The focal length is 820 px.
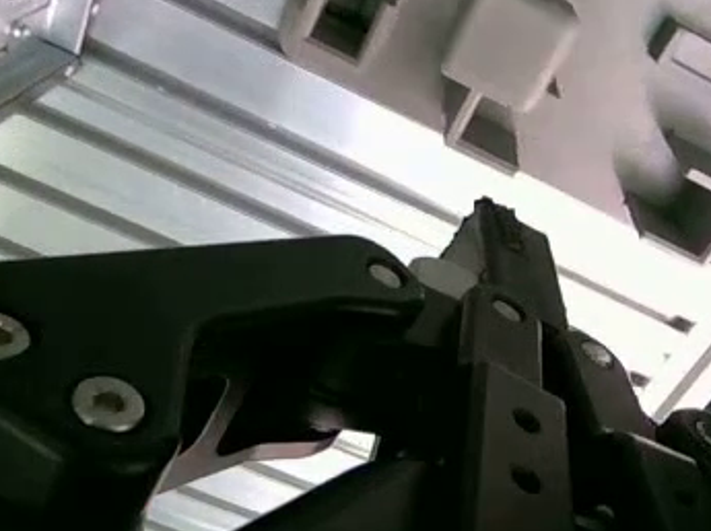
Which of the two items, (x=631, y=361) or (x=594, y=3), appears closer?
(x=594, y=3)

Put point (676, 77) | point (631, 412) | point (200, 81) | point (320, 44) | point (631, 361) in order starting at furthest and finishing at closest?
1. point (631, 361)
2. point (200, 81)
3. point (676, 77)
4. point (320, 44)
5. point (631, 412)

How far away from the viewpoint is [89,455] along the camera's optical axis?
0.07 metres

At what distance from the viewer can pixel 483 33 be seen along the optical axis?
0.20 m

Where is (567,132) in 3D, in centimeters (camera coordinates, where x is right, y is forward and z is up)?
(9.4, 35.6, 5.9)

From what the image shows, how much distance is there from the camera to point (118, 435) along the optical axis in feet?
0.25

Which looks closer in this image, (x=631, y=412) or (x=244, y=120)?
(x=631, y=412)

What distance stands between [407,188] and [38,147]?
0.573 feet

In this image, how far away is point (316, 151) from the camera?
384 millimetres

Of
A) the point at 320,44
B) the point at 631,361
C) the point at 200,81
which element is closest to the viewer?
the point at 320,44

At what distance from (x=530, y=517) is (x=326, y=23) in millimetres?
278

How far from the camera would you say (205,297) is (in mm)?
99

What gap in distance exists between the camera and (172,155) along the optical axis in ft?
1.29

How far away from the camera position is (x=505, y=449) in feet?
0.29

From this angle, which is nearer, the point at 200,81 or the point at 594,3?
the point at 594,3

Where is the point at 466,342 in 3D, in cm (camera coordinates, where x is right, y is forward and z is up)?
(1.6, 11.2, -1.1)

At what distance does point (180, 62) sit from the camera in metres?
0.37

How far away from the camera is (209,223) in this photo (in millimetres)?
410

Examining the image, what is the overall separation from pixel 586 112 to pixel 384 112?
8.9cm

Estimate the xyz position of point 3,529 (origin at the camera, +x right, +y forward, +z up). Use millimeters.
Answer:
(-32, 76, -24)

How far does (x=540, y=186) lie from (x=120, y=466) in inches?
12.77

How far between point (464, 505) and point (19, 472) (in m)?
0.04

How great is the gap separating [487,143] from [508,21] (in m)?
0.13
